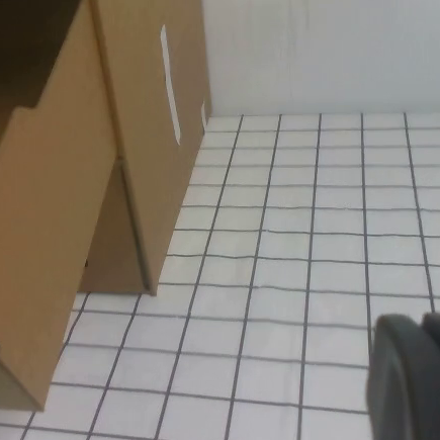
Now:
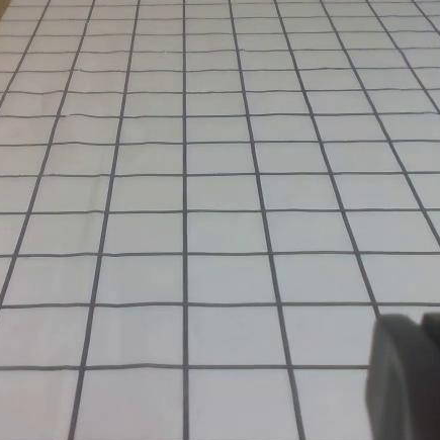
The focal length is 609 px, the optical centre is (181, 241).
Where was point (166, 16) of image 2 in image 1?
[345, 164]
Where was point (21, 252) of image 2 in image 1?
out of view
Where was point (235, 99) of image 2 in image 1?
[417, 275]
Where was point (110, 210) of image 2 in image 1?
[304, 406]
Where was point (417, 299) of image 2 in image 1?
out of view
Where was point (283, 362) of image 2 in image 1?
out of view
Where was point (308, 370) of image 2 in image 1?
out of view
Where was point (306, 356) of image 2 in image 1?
out of view
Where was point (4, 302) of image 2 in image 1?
out of view
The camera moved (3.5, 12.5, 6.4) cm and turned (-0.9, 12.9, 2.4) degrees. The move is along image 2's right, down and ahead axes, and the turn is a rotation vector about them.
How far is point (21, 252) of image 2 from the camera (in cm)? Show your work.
Match in image 1: out of view, so can't triangulate
Depth by eye ~ 34.5 cm
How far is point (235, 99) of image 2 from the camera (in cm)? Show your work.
Match in image 1: (417, 275)
Lens distortion: small
Corrected for the turn = (417, 275) rotated by (0.9, -12.9, -2.4) degrees = (271, 257)
Parallax in y = 257 - 99 = 158 px
Pixels from centre = 257 - 241 = 16 px
Depth = (focal length * move down - pixels from centre * move ahead) / parallax = (609 * 12.5 - 16 * 6.4) / 158 = (7612.5 - 102.4) / 158 = 7510.1 / 158 = 47.5 cm
